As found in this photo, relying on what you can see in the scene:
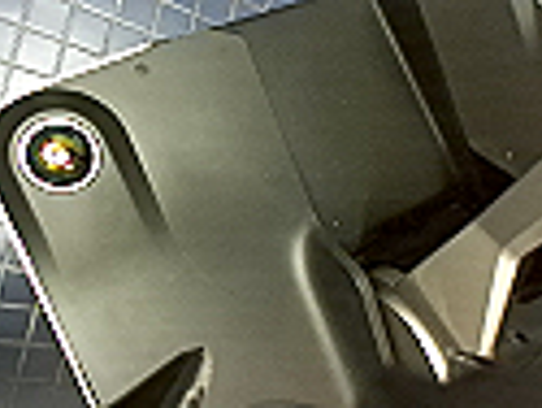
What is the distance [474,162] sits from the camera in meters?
0.413

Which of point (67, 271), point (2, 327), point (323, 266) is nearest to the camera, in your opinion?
point (67, 271)

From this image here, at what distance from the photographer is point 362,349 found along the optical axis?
325mm

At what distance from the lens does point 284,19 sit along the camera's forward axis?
15.94 inches

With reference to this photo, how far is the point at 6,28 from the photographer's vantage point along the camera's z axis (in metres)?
0.486

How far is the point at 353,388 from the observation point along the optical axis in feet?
1.116

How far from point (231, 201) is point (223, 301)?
0.081m

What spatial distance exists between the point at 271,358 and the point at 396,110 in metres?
0.276

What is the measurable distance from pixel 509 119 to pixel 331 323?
302 millimetres

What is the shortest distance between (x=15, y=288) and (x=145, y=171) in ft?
1.128

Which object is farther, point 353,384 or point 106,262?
point 353,384

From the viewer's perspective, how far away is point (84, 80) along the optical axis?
281mm

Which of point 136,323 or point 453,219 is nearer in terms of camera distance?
point 136,323

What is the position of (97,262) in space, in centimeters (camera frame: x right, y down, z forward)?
(-12.7, 4.3, 27.8)

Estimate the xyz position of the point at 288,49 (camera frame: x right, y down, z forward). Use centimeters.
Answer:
(1.7, -15.4, 39.3)

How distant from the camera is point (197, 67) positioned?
311 mm

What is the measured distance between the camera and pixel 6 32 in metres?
0.486

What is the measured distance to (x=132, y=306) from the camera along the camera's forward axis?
286mm

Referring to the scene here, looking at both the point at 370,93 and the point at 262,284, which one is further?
the point at 370,93

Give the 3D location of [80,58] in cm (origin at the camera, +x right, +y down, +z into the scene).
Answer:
(-25.8, -19.6, 51.9)

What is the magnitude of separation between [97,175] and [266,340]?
186 millimetres

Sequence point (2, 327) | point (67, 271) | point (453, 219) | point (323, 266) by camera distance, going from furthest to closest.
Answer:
point (2, 327), point (453, 219), point (323, 266), point (67, 271)

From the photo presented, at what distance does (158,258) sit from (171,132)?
98 millimetres
